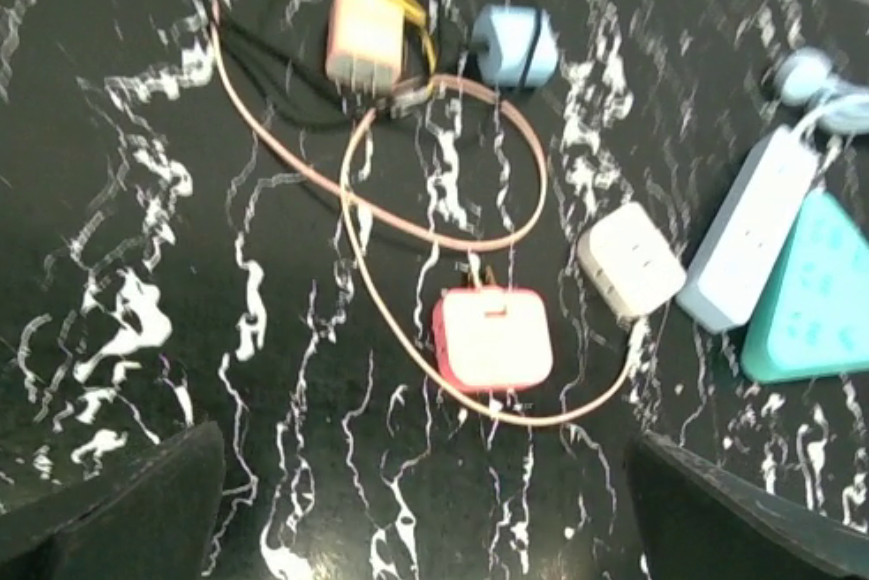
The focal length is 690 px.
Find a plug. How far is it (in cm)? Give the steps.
Position in the image: (629, 259)
Opposite edges: (600, 220), (660, 305)
Size in the image = sqrt((660 - 600)^2 + (305 - 220)^2) = 104 px
Physical size ≈ 6.6 cm
Depth = focal length * physical size / size in the image = 690 * 6.6 / 104 = 43.8 cm
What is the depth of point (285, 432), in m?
0.346
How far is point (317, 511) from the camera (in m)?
0.342
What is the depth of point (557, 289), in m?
0.430
